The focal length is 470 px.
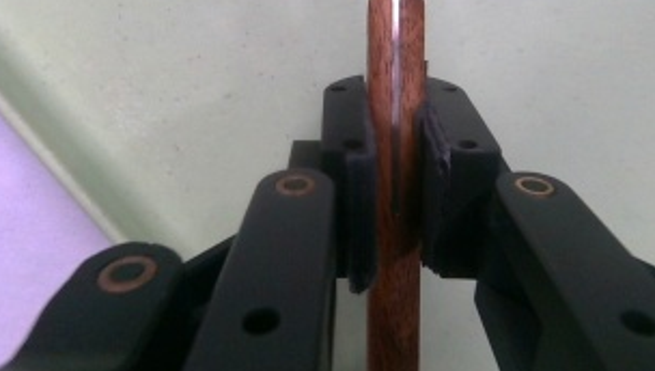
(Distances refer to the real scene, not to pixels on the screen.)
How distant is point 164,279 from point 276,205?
0.019 metres

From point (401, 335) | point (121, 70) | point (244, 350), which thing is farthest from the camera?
point (121, 70)

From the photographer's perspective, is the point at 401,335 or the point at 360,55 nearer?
the point at 401,335

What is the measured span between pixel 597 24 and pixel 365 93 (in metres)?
0.077

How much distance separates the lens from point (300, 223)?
70mm

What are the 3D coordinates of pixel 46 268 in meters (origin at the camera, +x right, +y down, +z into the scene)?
(-0.067, 0.020, 0.118)

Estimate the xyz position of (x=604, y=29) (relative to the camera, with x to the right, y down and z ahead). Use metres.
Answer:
(0.078, -0.044, 0.125)

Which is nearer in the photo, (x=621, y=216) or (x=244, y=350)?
(x=244, y=350)

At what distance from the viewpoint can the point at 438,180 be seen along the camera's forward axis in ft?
0.270

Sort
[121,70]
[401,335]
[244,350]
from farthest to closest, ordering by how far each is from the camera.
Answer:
[121,70]
[401,335]
[244,350]

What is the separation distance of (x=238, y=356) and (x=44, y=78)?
94mm

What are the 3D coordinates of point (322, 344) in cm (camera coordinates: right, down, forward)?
(0.0, 1.8, 5.3)

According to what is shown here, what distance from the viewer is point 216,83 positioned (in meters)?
0.116

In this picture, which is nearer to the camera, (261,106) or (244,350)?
(244,350)

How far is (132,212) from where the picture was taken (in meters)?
0.114

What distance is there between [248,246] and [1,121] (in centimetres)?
8.6

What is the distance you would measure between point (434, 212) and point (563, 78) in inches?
2.73

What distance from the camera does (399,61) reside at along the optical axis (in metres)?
0.095

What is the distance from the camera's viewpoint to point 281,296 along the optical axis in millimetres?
58

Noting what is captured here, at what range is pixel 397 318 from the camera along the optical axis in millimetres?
93

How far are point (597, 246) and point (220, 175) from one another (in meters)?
0.084

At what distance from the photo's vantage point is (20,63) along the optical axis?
0.111 meters

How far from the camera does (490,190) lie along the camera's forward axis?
8.0 centimetres
